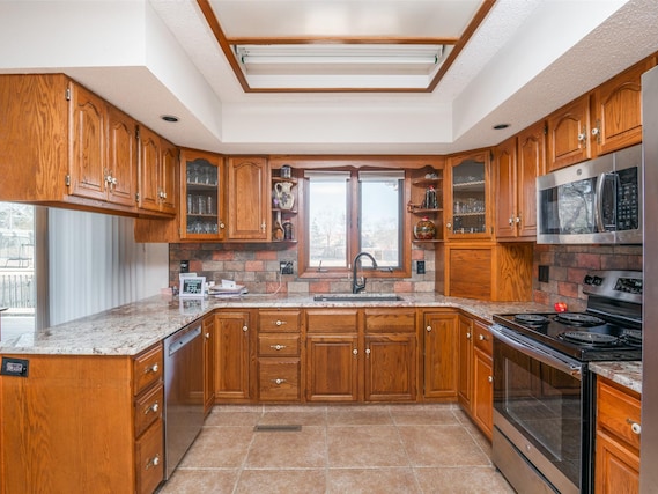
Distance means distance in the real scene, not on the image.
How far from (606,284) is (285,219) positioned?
2.54m

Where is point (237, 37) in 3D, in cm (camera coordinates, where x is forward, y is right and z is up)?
(199, -51, 118)

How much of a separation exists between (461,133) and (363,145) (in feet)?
2.54

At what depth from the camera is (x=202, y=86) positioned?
7.88 ft

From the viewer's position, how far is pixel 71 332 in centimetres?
192

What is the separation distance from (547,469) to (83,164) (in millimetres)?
2726

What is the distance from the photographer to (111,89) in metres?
1.90

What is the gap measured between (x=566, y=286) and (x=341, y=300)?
176 cm

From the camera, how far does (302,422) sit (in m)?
2.70

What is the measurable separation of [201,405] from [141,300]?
111 cm

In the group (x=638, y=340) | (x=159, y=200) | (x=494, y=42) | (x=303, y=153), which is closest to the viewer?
(x=638, y=340)

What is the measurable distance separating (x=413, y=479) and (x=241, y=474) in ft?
3.35

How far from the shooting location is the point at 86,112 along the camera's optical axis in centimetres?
186

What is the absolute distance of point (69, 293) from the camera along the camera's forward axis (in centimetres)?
312

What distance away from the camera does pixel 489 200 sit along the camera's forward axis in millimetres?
2908

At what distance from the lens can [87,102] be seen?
73.5 inches

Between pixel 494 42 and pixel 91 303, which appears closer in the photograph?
pixel 494 42

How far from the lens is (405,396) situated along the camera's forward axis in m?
2.89

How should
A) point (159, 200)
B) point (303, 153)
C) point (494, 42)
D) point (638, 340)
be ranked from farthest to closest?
1. point (303, 153)
2. point (159, 200)
3. point (494, 42)
4. point (638, 340)

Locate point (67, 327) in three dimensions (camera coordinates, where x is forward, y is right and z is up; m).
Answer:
(2.03, -1.50, -0.46)

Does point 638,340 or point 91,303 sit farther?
point 91,303

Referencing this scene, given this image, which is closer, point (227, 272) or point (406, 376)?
point (406, 376)

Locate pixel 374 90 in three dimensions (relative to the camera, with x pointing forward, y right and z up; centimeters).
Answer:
(256, 33, 114)
